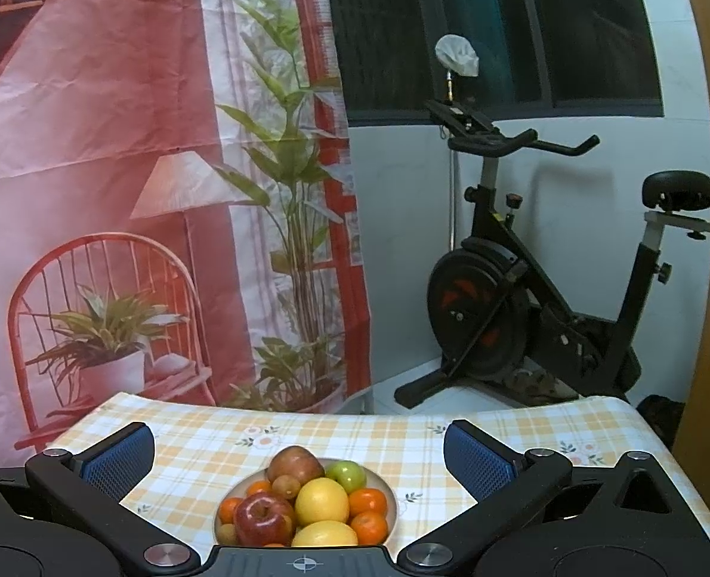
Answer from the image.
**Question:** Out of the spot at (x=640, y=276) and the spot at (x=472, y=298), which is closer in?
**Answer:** The spot at (x=640, y=276), by the look of it.

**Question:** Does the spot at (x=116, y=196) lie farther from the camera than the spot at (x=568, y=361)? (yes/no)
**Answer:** no

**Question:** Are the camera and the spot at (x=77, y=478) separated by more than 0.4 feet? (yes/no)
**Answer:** no

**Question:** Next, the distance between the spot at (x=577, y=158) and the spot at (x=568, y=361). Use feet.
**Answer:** roughly 2.2 feet

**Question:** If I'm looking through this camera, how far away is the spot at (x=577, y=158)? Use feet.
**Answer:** Roughly 4.4 feet.

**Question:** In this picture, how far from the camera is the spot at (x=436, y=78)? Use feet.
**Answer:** That's 6.0 feet.

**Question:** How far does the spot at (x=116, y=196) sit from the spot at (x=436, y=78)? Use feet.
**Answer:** Close to 5.1 feet.

